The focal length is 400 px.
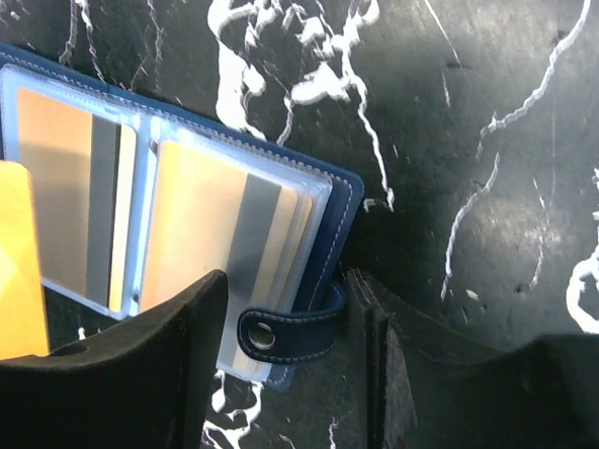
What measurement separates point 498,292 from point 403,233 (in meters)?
0.039

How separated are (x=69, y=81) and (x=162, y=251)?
7.2cm

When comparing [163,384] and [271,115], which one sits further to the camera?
[271,115]

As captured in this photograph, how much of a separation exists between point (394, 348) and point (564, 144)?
87 millimetres

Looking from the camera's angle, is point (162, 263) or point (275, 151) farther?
point (162, 263)

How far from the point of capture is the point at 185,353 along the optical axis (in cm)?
8.9

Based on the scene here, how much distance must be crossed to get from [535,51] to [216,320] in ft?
0.400

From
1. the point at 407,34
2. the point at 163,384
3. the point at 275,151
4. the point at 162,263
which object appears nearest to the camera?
the point at 163,384

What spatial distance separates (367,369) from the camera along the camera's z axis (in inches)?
4.02

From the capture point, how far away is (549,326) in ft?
0.446

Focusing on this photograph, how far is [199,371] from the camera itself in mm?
102

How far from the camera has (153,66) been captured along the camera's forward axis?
5.73 inches

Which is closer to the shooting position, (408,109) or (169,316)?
(169,316)

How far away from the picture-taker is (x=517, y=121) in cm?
11.8

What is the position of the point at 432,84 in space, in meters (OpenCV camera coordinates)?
(0.041, -0.043, 0.122)

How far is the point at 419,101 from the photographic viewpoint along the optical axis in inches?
4.89

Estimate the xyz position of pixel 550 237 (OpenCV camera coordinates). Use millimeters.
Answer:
(82, 4, 126)

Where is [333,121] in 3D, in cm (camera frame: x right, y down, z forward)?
(1.1, -3.4, 13.4)

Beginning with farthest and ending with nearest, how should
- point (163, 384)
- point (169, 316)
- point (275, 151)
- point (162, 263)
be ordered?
1. point (162, 263)
2. point (275, 151)
3. point (169, 316)
4. point (163, 384)

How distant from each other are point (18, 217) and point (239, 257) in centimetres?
7.1

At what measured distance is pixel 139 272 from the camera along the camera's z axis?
167 millimetres

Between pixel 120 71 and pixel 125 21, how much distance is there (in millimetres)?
17

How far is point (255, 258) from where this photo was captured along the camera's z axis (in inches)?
5.89
